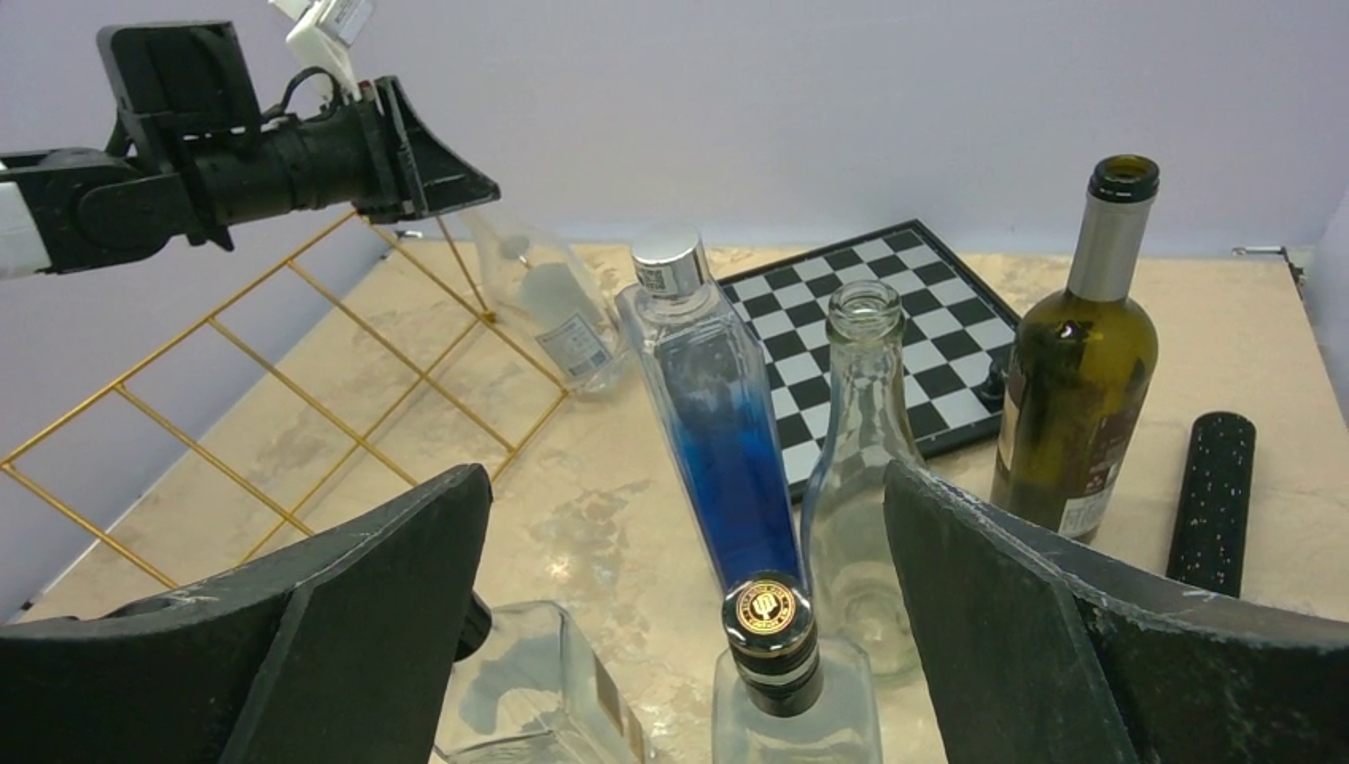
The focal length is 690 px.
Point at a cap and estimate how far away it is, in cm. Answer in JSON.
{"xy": [765, 608], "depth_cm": 21.8}
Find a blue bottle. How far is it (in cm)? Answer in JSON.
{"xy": [691, 338], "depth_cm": 33.0}
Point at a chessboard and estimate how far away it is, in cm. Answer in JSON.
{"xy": [963, 319], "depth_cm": 66.1}
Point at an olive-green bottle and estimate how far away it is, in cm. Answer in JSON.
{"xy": [1084, 350], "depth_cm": 36.9}
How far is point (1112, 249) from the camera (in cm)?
33.7
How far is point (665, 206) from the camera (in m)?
0.897
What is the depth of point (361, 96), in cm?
47.6
